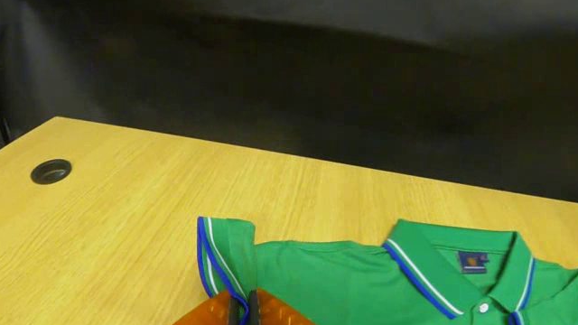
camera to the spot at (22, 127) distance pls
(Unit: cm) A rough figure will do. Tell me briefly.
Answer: Measured from the camera, the spot at (22, 127) is 41 cm away.
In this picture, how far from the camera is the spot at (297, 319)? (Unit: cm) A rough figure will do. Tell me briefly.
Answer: The z-distance from the camera to the spot at (297, 319) is 11 cm.
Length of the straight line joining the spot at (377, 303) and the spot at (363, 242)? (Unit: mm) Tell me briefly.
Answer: Between the spot at (377, 303) and the spot at (363, 242), the distance is 67 mm.
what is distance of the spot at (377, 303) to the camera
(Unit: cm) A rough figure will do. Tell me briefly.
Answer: Measured from the camera, the spot at (377, 303) is 19 cm away.
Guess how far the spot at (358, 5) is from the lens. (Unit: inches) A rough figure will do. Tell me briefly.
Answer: Measured from the camera, the spot at (358, 5) is 10 in away.
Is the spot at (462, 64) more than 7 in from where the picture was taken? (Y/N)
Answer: Y
